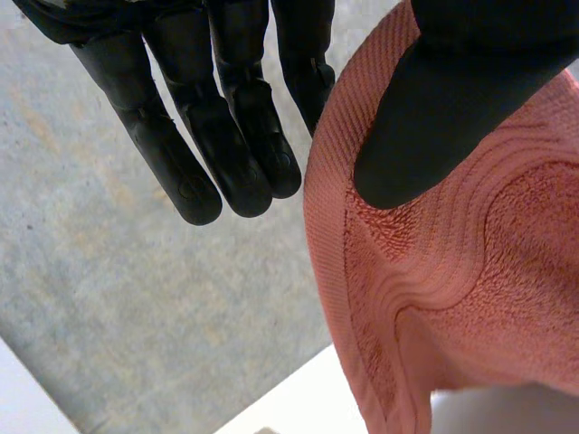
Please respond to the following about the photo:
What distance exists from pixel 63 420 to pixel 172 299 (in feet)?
0.809

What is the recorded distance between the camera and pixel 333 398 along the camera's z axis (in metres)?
0.585

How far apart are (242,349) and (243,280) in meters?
0.128

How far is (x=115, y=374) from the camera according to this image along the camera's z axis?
59.7 centimetres

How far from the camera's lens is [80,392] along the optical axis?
1.915ft

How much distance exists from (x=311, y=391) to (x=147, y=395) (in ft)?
0.939

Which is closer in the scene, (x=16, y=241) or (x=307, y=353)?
(x=16, y=241)

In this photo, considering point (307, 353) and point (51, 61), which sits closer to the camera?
point (51, 61)

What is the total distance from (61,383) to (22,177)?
338 mm

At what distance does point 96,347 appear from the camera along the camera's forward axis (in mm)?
587

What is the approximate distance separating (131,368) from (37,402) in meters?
0.135

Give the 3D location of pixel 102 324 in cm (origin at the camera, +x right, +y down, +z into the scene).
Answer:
(-31.3, 17.4, 58.8)

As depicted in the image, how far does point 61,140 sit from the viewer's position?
22.02 inches

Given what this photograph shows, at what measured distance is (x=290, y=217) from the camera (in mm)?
661

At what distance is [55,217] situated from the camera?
0.562m

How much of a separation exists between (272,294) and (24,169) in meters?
0.453

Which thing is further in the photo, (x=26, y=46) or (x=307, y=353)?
(x=307, y=353)

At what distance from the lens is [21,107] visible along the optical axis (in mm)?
543

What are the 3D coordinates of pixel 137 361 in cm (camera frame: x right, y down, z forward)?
(-26.3, 24.2, 60.4)

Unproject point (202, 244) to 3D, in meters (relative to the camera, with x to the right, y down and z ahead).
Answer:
(-0.154, 0.043, 0.622)

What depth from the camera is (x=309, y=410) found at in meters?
0.588
